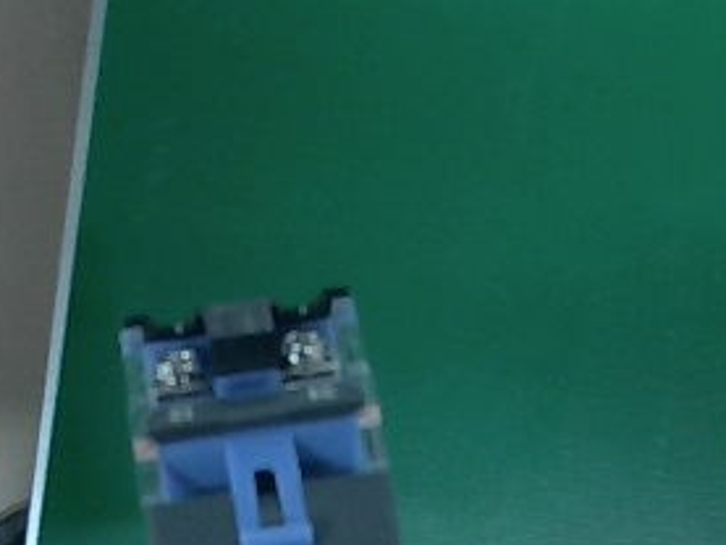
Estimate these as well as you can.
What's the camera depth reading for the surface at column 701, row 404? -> 10.2 inches.
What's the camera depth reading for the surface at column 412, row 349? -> 9.8 inches.
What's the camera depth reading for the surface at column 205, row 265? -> 9.6 inches.
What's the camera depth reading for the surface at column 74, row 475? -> 9.2 inches.
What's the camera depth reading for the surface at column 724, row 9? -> 10.6 inches.
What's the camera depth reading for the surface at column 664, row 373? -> 10.2 inches.
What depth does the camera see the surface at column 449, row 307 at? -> 9.9 inches.
